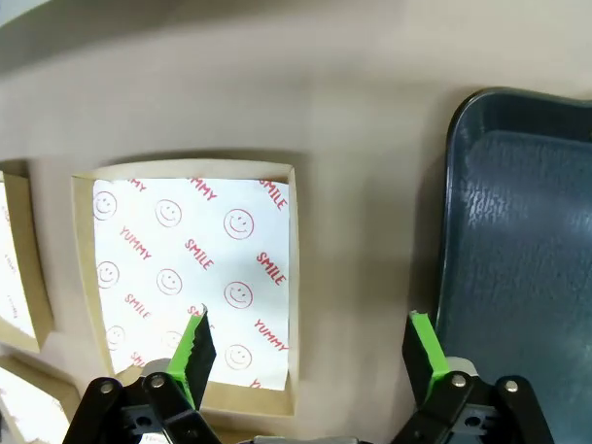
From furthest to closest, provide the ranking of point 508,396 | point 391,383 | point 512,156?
point 391,383 > point 512,156 > point 508,396

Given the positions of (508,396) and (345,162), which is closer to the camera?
(508,396)

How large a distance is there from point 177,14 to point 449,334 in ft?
0.827

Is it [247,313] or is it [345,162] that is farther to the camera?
[247,313]

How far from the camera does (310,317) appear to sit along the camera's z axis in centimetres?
20.4

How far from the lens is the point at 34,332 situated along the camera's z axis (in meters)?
0.211

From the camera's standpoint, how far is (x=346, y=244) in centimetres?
19.2

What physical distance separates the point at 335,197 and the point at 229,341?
113mm

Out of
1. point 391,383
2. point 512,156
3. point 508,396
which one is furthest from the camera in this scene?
point 391,383

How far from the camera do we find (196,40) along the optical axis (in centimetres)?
18.0

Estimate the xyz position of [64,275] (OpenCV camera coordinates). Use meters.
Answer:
(-0.176, 0.040, 0.227)

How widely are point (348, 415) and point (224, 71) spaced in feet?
0.762

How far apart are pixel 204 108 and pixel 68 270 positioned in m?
0.160

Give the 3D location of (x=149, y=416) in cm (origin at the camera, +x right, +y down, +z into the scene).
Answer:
(-4.6, 6.0, 9.1)

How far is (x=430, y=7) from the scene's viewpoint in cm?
15.9

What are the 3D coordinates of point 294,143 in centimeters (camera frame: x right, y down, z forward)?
(-0.1, -4.2, 18.5)

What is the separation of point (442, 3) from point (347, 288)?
0.564 ft

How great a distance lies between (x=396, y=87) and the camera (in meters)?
0.172

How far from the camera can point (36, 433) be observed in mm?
267

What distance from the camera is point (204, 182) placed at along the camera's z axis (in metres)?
0.195

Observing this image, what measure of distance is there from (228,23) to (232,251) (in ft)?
0.432

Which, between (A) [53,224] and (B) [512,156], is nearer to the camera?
(B) [512,156]

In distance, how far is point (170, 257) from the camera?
20.9cm
